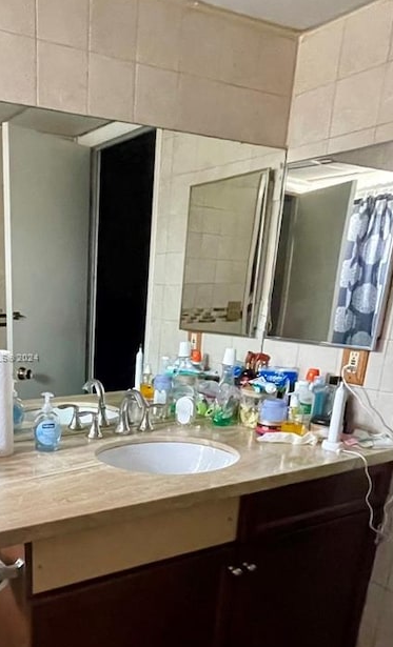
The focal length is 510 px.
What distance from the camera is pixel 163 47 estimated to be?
1.58 meters

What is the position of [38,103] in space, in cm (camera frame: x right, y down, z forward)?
(-42, -59, 146)

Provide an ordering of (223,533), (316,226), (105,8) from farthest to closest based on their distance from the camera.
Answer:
(316,226) → (105,8) → (223,533)

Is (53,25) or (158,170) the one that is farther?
(158,170)

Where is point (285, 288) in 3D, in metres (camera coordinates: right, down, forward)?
(0.33, -0.12, 1.87)

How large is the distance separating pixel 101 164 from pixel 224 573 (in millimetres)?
1232

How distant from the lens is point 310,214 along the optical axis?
1789 millimetres

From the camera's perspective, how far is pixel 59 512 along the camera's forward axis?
1.00 metres

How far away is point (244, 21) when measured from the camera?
168 centimetres

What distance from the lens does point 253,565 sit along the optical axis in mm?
1294

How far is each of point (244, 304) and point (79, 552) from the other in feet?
3.71

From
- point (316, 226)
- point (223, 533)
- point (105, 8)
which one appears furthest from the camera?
point (316, 226)

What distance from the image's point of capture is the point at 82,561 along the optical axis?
105cm

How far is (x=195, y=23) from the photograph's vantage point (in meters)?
1.62

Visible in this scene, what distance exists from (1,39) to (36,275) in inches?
23.8

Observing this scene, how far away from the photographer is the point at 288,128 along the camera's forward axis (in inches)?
72.8

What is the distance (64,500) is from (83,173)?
0.98m

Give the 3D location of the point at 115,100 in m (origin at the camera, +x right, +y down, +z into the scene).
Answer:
(-0.23, -0.64, 1.55)

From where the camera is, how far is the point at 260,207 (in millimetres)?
1902

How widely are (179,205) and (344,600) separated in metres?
1.40

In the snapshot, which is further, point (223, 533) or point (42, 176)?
point (42, 176)

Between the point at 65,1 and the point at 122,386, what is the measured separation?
110 cm

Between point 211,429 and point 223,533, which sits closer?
point 223,533
